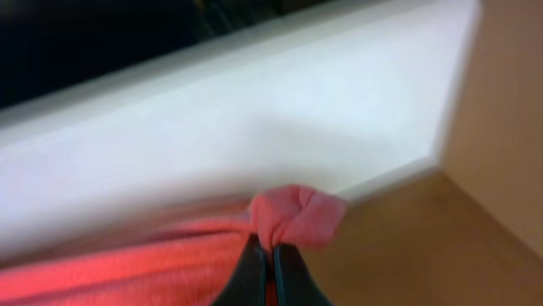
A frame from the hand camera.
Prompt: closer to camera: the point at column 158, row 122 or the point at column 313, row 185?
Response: The point at column 158, row 122.

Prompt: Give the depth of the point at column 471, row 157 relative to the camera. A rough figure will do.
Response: Roughly 507 mm.

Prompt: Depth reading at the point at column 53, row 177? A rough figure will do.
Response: Roughly 372 mm.

